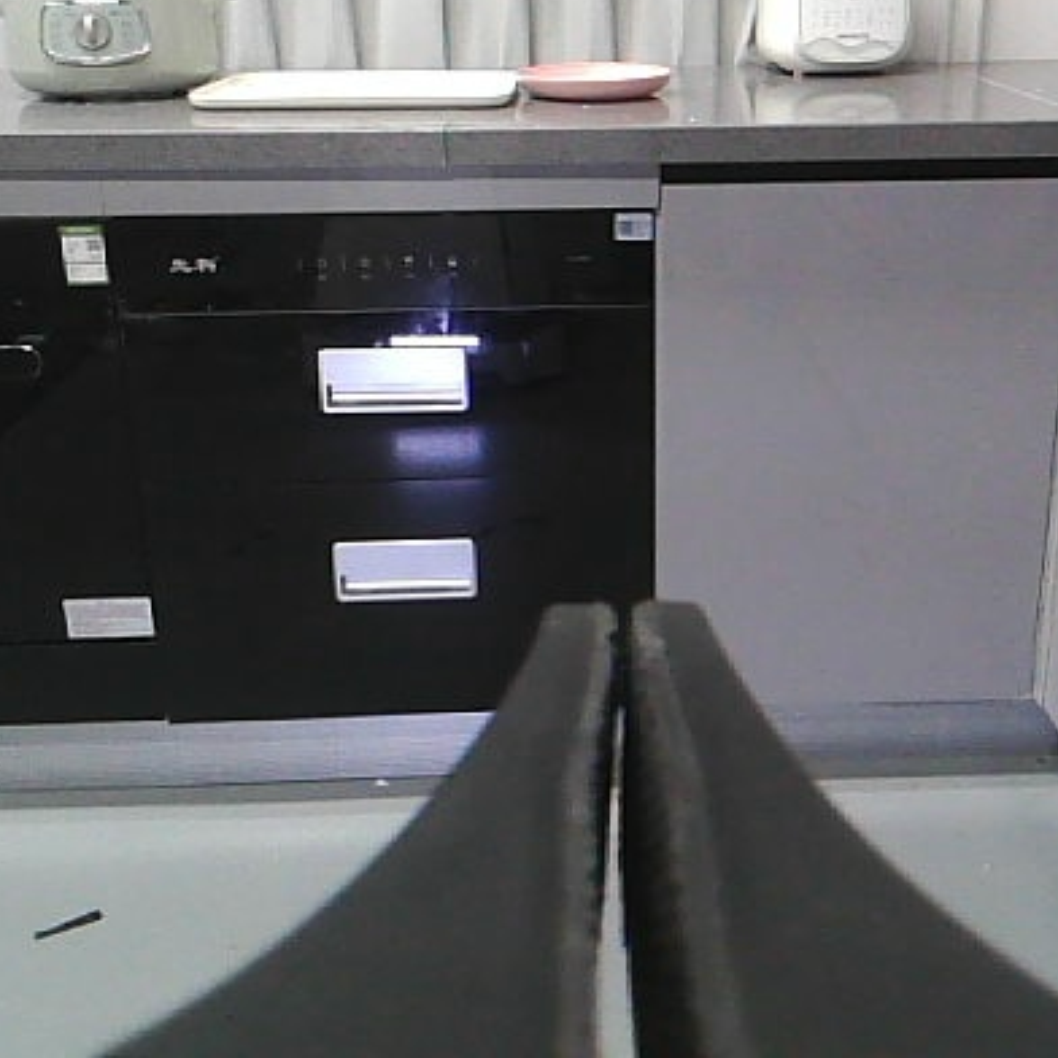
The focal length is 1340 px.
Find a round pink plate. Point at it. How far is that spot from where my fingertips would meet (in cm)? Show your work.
Where the fingertips would meet: at (630, 702), depth ~ 12.0 cm
Round pink plate: at (592, 82), depth ~ 159.2 cm
Forward = object depth - fingertip depth = 159.2 - 12.0 = 147.2 cm
Right of the fingertips ~ -4.4 cm
Down from the fingertips ~ -37.1 cm
Total distance = sqrt(forward**2 + right**2 + down**2) = sqrt(147.2**2 + (-4.4)**2 + (-37.1)**2) = 151.9 cm
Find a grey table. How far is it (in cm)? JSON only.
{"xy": [843, 109], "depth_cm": 154.0}
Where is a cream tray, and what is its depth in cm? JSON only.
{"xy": [354, 87], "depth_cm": 169.2}
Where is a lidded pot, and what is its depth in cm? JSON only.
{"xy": [98, 31], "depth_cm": 159.5}
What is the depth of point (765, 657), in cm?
157.4
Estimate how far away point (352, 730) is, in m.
1.591
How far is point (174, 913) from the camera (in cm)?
145.6
